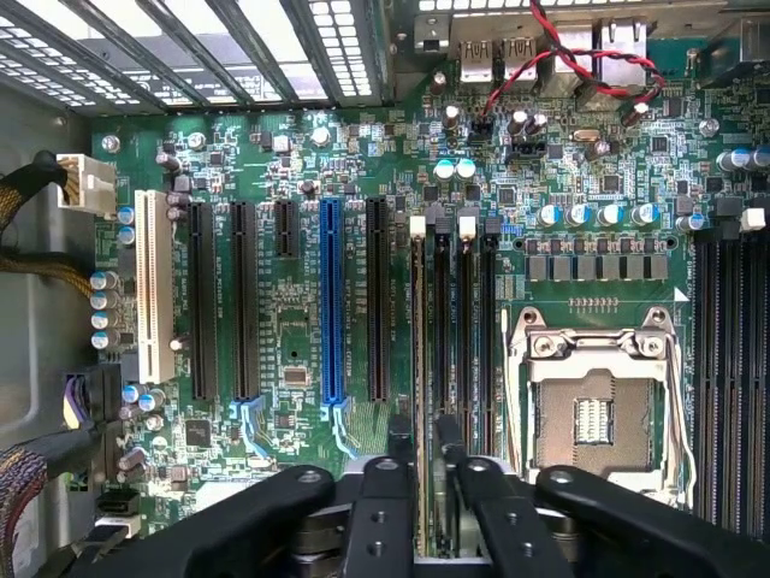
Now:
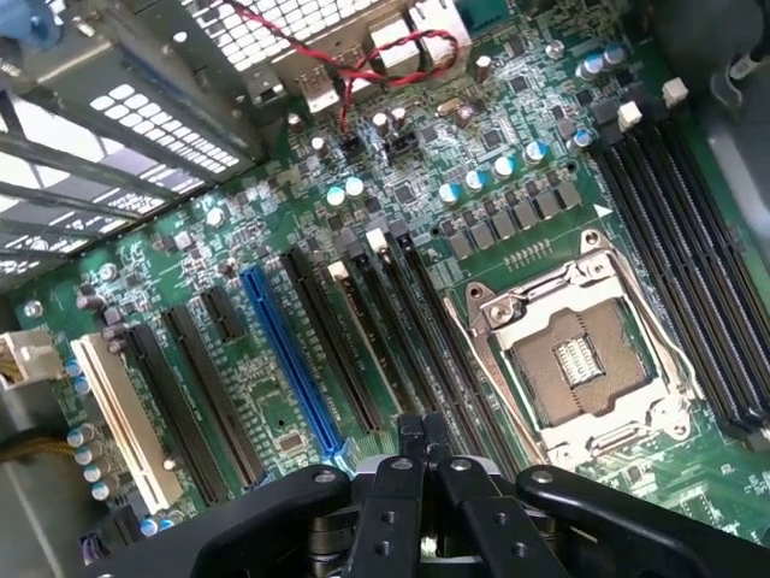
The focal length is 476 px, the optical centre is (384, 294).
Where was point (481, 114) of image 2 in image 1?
[612, 156]
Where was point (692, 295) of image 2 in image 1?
[726, 410]
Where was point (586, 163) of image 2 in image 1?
[686, 246]
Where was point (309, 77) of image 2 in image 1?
[474, 46]
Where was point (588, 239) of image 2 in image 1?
[655, 315]
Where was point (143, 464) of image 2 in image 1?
[153, 334]
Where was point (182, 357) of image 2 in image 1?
[231, 251]
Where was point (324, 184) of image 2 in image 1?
[436, 153]
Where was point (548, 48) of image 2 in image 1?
[702, 123]
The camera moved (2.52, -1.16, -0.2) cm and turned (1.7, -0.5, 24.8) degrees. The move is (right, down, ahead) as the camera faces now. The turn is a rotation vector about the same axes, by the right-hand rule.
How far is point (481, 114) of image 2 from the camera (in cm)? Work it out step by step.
Match in image 1: (612, 156)
Lens distortion: small
With the camera's turn undone = (612, 156) rotated by (-1.7, 0.5, -24.8) degrees = (539, 87)
Disparity in x = 539 − 481 = 58 px
Pixels from centre = 539 − 384 = 155 px
Depth = (focal length × move right − pixels from centre × move ahead) / disparity = (476 × 2.52 − 155 × (-0.2)) / 58 = (1199.52 − (-31)) / 58 = 1230.52 / 58 = 21.2 cm
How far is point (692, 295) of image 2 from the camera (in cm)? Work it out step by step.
Match in image 1: (726, 410)
Lens distortion: small
With the camera's turn undone = (726, 410) rotated by (-1.7, 0.5, -24.8) degrees = (754, 268)
Disparity in x = 754 − 692 = 62 px
Pixels from centre = 754 − 384 = 370 px
Depth = (focal length × move right − pixels from centre × move ahead) / disparity = (476 × 2.52 − 370 × (-0.2)) / 62 = (1199.52 − (-74)) / 62 = 1273.52 / 62 = 20.5 cm
